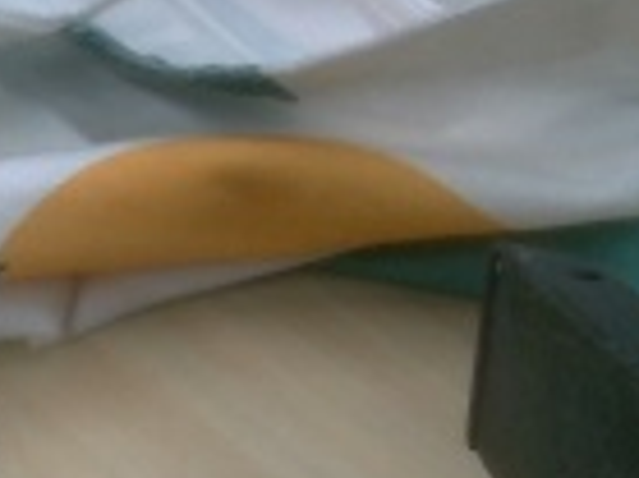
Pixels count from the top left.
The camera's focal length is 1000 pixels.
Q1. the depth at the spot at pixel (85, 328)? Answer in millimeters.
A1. Roughly 194 mm

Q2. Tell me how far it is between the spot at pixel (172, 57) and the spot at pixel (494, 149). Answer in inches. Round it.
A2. Roughly 2 in

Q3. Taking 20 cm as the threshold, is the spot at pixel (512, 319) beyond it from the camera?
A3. No

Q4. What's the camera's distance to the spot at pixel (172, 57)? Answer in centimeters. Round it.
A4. Roughly 18 cm

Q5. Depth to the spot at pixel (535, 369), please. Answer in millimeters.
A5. Roughly 95 mm

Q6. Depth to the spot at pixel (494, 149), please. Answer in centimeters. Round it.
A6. Roughly 18 cm

